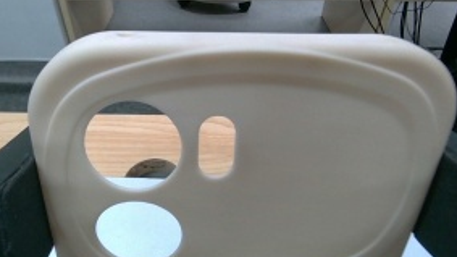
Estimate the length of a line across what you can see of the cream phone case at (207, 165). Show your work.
Physical size ≈ 8.0 cm
Endpoints: (37, 165), (436, 165)
Size in the image = 436 − 37 = 399 px
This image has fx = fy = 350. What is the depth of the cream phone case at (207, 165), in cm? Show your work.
Distance from the camera = focal length × physical size / size in the image = 350 × 8.0 / 399 = 7.0 cm
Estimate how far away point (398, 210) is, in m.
0.074
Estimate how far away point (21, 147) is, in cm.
7.2
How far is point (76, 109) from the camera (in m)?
0.063
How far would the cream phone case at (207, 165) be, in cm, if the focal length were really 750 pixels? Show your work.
Distance from the camera = focal length × physical size / size in the image = 750 × 8.0 / 399 = 15.0 cm
